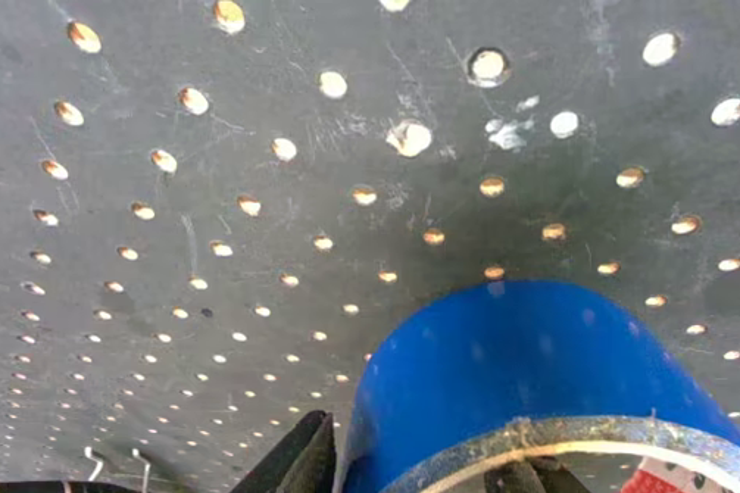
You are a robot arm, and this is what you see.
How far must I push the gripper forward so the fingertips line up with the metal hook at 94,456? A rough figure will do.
10 centimeters
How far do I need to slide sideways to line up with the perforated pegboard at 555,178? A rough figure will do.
right by 3 centimeters
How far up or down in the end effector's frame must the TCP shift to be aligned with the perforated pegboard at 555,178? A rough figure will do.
up by 5 centimeters
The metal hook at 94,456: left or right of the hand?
left
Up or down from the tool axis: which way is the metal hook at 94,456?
down
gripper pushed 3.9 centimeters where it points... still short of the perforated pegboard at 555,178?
no
